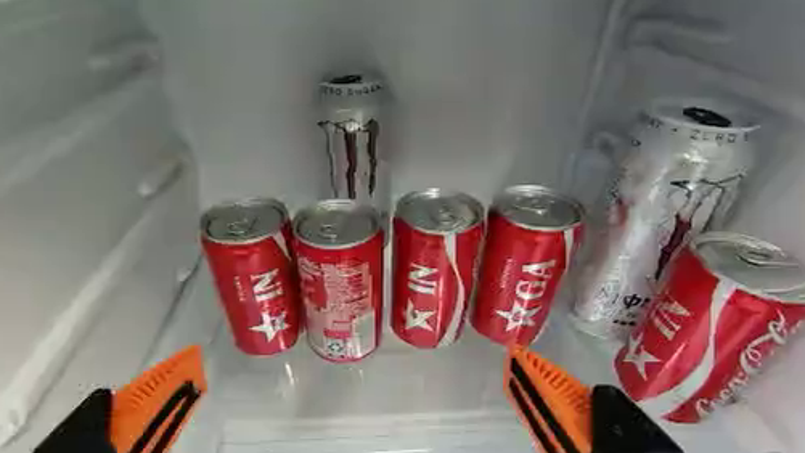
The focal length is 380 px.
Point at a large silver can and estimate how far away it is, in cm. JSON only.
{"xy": [686, 159], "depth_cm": 19.8}
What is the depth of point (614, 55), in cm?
31.1
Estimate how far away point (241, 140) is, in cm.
36.0
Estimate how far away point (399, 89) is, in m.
0.335
